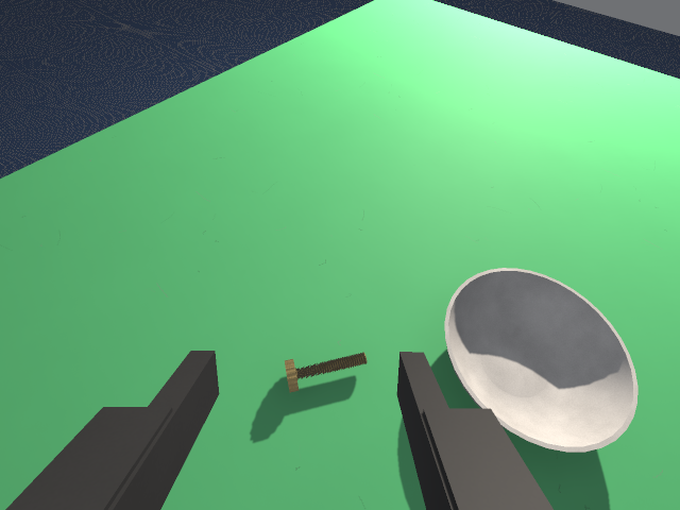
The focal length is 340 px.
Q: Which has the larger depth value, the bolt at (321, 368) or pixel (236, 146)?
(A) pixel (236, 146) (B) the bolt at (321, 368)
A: A
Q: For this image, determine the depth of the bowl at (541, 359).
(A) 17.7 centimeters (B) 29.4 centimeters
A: B
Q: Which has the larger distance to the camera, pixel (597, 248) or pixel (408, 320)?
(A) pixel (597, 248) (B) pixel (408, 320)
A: A
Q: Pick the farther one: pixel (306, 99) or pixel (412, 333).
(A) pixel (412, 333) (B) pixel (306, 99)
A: B
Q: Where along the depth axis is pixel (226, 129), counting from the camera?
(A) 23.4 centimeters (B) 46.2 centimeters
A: B
